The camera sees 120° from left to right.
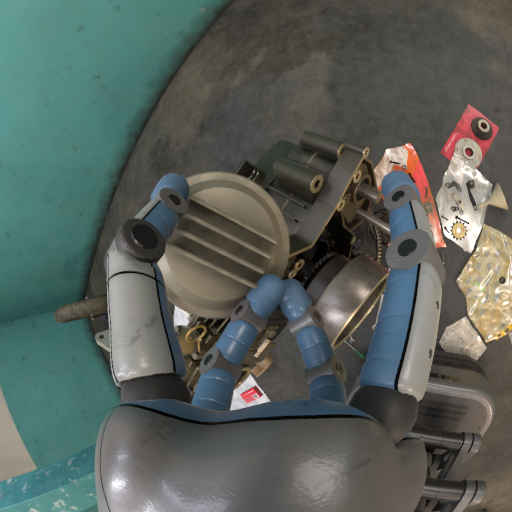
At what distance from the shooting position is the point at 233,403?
1180 millimetres

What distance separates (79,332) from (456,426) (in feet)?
11.226

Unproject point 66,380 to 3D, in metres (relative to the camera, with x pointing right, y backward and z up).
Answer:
(-2.139, -1.917, -1.405)

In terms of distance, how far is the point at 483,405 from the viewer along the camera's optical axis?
33.8 centimetres

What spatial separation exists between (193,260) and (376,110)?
82.6 cm

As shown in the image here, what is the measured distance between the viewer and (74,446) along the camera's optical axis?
1.491 meters

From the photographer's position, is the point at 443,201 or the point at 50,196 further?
the point at 50,196

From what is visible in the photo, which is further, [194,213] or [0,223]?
[0,223]

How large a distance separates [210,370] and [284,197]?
22.9cm

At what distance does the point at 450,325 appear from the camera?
0.582 metres

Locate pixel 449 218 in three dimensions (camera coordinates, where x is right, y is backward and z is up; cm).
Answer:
(57.6, -56.3, 11.2)

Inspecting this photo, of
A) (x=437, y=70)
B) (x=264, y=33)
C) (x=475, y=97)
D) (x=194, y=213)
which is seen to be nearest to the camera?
(x=194, y=213)

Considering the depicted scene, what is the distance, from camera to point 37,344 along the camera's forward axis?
1.892m

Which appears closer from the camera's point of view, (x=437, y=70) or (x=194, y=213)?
(x=194, y=213)

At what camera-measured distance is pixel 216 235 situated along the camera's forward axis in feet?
0.377

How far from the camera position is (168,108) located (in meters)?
1.208

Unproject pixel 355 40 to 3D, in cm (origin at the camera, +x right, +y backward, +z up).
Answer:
(37.0, -60.4, 80.2)

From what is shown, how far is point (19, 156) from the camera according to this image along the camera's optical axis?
2.827ft

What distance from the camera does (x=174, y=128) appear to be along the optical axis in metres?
1.187

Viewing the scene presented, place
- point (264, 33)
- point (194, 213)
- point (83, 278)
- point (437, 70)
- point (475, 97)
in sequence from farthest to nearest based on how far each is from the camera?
1. point (83, 278)
2. point (264, 33)
3. point (437, 70)
4. point (475, 97)
5. point (194, 213)

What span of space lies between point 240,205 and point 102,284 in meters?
2.459

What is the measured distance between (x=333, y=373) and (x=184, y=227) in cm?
9.4

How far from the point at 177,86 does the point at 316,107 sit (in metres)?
0.918
